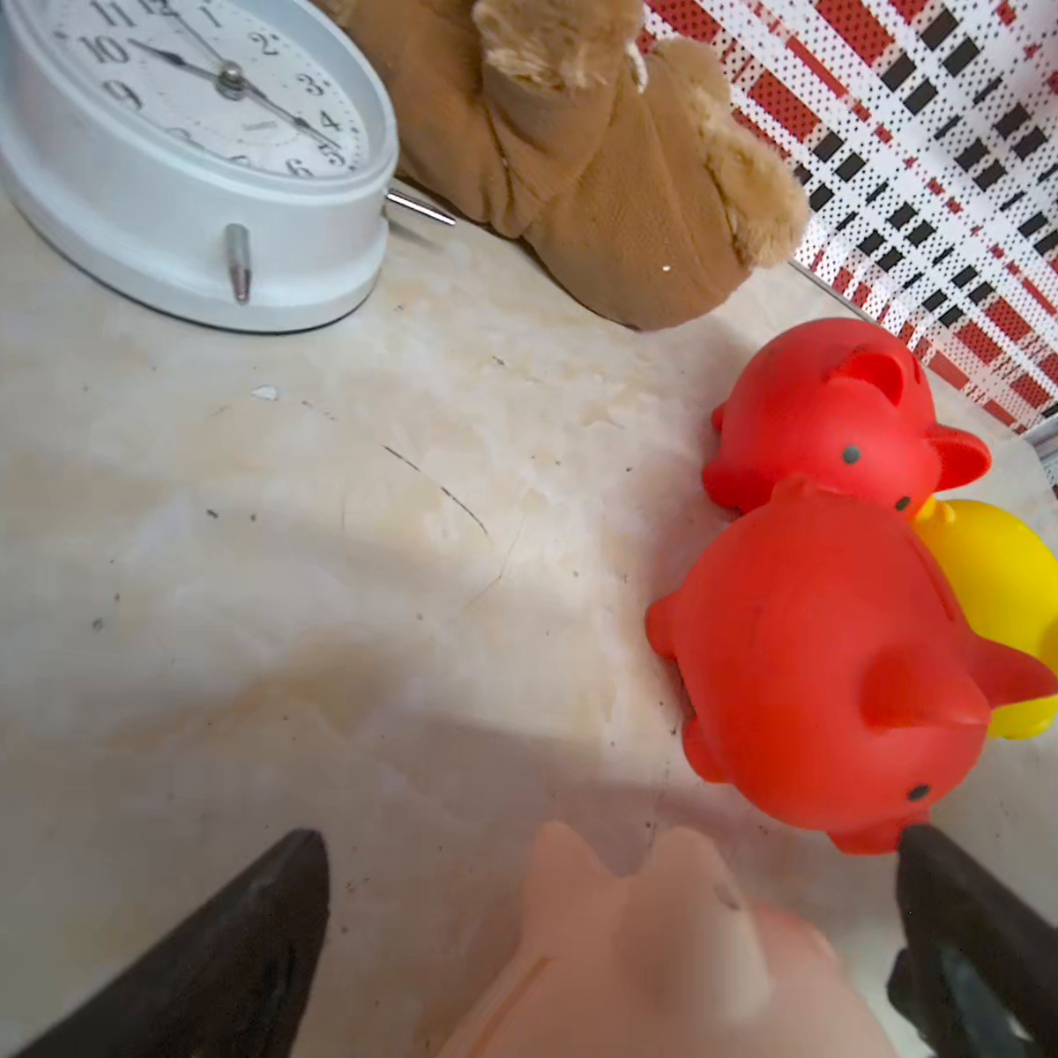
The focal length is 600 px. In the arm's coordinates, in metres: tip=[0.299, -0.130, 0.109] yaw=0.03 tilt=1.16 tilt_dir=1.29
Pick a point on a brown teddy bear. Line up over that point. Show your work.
Brown teddy bear: at (584, 145)
Going straight down, the gripper lands at: (404, 900)
Offset right in the image ≈ 0.000 m
Offset up in the image ≈ 0.243 m
Image right, in the arm's axes = (cos(yaw), sin(yaw)) = (cos(0.03), sin(0.03)) = (1.000, 0.030)
Image up, in the arm's axes = (-sin(yaw), cos(yaw)) = (-0.030, 1.000)
Move = offset right × image right + offset up × image up = 0.000 × (1.000, 0.030) + 0.243 × (-0.030, 1.000) = (-0.007, 0.243) m
Target = tip + move = (0.299, -0.130) + (-0.007, 0.243) = (0.292, 0.113) m
Distance to move = √((-0.007)² + 0.243²) = 0.243 m
Already lined up (within 0.02 m)? 0.243 ≥ 0.02, so no
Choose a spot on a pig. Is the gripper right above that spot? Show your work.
Pig: at (843, 681)
Going straight down, the gripper lands at: (404, 900)
Offset right in the image ≈ 0.100 m
Offset up in the image ≈ 0.053 m
Image right, in the arm's axes = (cos(yaw), sin(yaw)) = (cos(0.03), sin(0.03)) = (1.000, 0.030)
Image up, in the arm's axes = (-sin(yaw), cos(yaw)) = (-0.030, 1.000)
Move = offset right × image right + offset up × image up = 0.100 × (1.000, 0.030) + 0.053 × (-0.030, 1.000) = (0.098, 0.056) m
Target = tip + move = (0.299, -0.130) + (0.098, 0.056) = (0.397, -0.074) m
Distance to move = √(0.098² + 0.056²) = 0.113 m
Lined up (within 0.02 m)? 0.113 ≥ 0.02, so no
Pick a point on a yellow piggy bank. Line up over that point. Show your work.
Yellow piggy bank: at (1037, 607)
Going straight down, the gripper lands at: (404, 900)
Offset right in the image ≈ 0.255 m
Offset up in the image ≈ 0.115 m
Image right, in the arm's axes = (cos(yaw), sin(yaw)) = (cos(0.03), sin(0.03)) = (1.000, 0.030)
Image up, in the arm's axes = (-sin(yaw), cos(yaw)) = (-0.030, 1.000)
Move = offset right × image right + offset up × image up = 0.255 × (1.000, 0.030) + 0.115 × (-0.030, 1.000) = (0.252, 0.123) m
Target = tip + move = (0.299, -0.130) + (0.252, 0.123) = (0.551, -0.007) m
Distance to move = √(0.252² + 0.123²) = 0.280 m
Already lined up (within 0.02 m)? 0.280 ≥ 0.02, so no
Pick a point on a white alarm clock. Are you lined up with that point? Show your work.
White alarm clock: at (197, 141)
Going straight down, the gripper lands at: (404, 900)
Offset right in the image ≈ -0.113 m
Offset up in the image ≈ 0.178 m
Image right, in the arm's axes = (cos(yaw), sin(yaw)) = (cos(0.03), sin(0.03)) = (1.000, 0.030)
Image up, in the arm's axes = (-sin(yaw), cos(yaw)) = (-0.030, 1.000)
Move = offset right × image right + offset up × image up = -0.113 × (1.000, 0.030) + 0.178 × (-0.030, 1.000) = (-0.118, 0.175) m
Target = tip + move = (0.299, -0.130) + (-0.118, 0.175) = (0.181, 0.045) m
Distance to move = √((-0.118)² + 0.175²) = 0.211 m
Lined up (within 0.02 m)? 0.211 ≥ 0.02, so no
